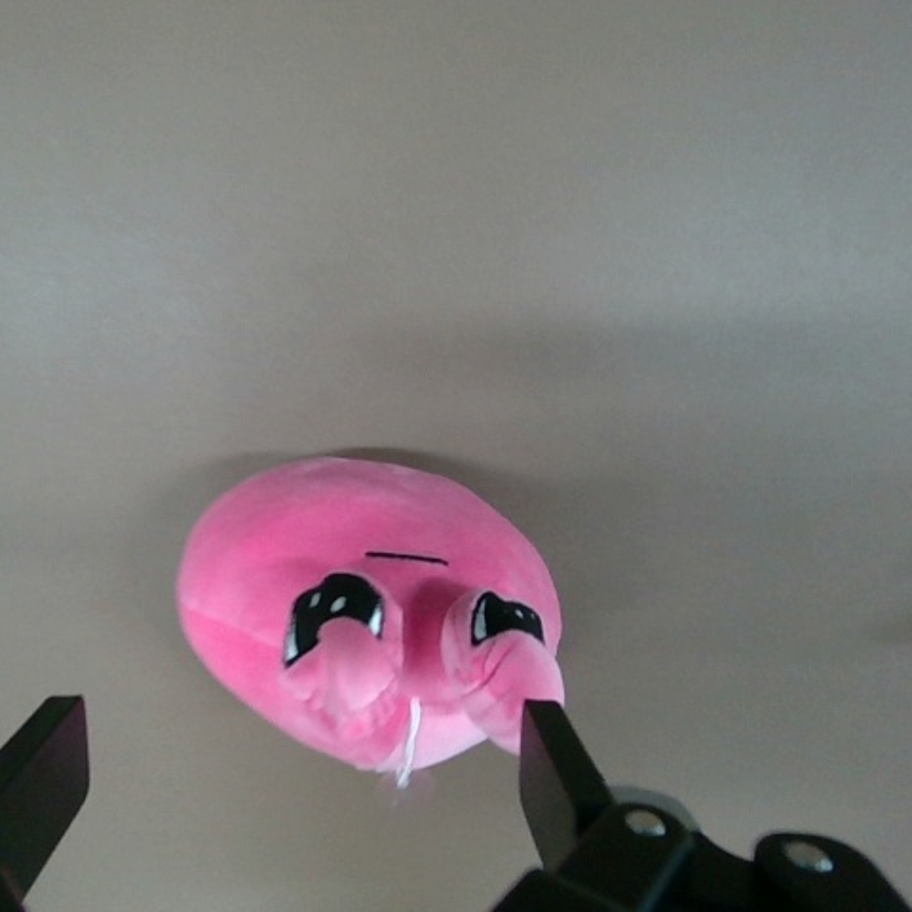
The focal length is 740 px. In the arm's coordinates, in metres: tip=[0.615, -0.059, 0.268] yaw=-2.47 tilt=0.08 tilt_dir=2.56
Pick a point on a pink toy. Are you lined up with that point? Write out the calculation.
Pink toy: at (363, 599)
Spot straight below the gripper: (315, 578)
Gap right in the picture ≈ 0.018 m
Gap up in the picture ≈ -0.003 m
Picture right, in the arm's axes = (cos(yaw), sin(yaw)) = (cos(-2.47), sin(-2.47)) = (-0.783, -0.622)
Picture up, in the arm's axes = (-sin(yaw), cos(yaw)) = (0.622, -0.783)
Move = gap right × picture right + gap up × picture up = 0.018 × (-0.783, -0.622) + (-0.003) × (0.622, -0.783) = (-0.016, -0.009) m
Target = tip + move = (0.615, -0.059) + (-0.016, -0.009) = (0.599, -0.068) m
Length of the move = √((-0.016)² + (-0.009)²) = 0.018 m
Lined up (within 0.02 m)? 0.018 < 0.02, so yes
